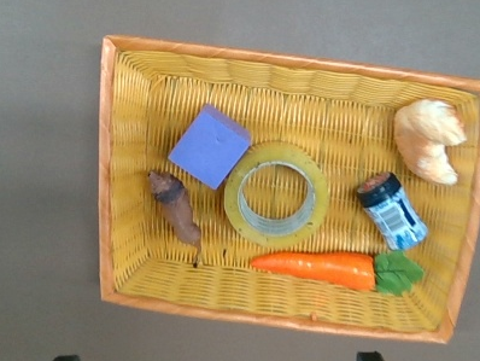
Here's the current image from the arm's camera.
**Question:** Which of the yellow wicker tray at (327, 106) or the tape would throw a shadow covering more area if both stood equally far from a single light? Format: JSON
**Answer:** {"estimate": "the yellow wicker tray"}

**Question:** When packing a bag, which of the tape or the yellow wicker tray at (327, 106) is the less bulky item to fit in? Format: JSON
**Answer:** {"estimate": "the tape"}

**Question:** Would it be wrong to say the part of the yellow wicker tray at (327, 106) is in the right half of the picture? Format: JSON
**Answer:** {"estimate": "no"}

